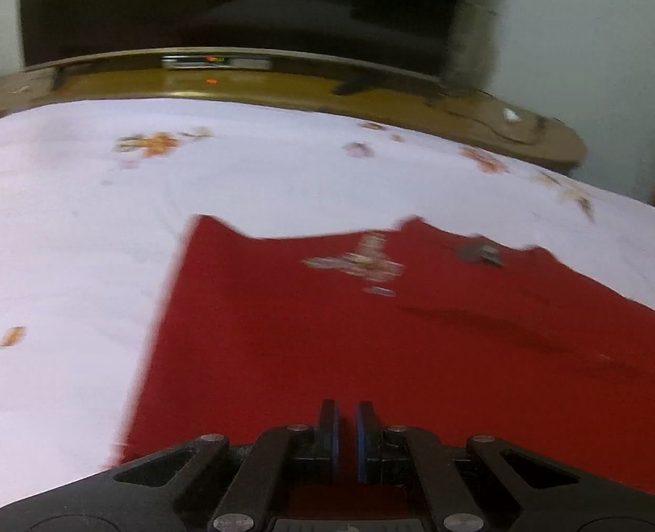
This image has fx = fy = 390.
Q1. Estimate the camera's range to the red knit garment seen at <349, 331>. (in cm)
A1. It's 22.5 centimeters away.

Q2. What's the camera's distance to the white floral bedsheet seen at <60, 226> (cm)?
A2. Roughly 27.0 centimeters.

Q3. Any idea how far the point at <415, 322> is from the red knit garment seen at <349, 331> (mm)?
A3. approx 44 millimeters

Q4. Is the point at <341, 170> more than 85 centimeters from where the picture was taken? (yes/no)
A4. no

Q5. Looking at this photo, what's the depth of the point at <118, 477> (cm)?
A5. Approximately 6.8 centimeters.

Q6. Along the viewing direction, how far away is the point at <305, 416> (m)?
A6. 0.173 meters, roughly.

